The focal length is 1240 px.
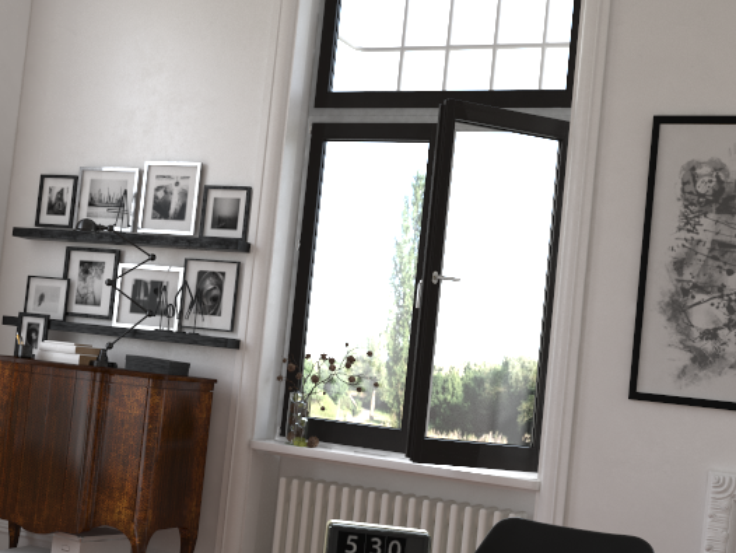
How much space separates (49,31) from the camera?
739 cm

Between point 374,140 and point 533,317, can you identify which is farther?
point 374,140

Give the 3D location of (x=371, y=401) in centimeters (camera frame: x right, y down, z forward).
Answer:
(2, 66, 665)

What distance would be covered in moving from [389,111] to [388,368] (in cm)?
139

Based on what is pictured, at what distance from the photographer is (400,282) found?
6.66m

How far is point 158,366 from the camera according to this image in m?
6.43

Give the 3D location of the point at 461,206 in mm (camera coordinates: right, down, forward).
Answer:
(445, -338, 6083)

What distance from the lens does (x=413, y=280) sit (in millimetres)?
6633

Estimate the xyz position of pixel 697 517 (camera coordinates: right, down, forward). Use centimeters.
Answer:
(146, 107, 571)

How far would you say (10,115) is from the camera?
734cm

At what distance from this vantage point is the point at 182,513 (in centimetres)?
639

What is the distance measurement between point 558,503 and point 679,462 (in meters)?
0.57

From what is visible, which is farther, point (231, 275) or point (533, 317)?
point (231, 275)

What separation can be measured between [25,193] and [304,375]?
207cm

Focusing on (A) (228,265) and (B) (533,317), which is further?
(A) (228,265)

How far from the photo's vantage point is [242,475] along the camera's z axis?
6.56 metres

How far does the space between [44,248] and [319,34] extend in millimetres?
2051

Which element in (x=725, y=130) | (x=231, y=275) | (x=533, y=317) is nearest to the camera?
(x=725, y=130)

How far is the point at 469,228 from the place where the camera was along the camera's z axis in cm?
610

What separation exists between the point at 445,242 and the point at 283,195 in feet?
3.62

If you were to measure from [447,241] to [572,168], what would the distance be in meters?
0.69

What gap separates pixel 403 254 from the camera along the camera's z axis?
6668 mm

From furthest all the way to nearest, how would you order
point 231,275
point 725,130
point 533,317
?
point 231,275
point 533,317
point 725,130
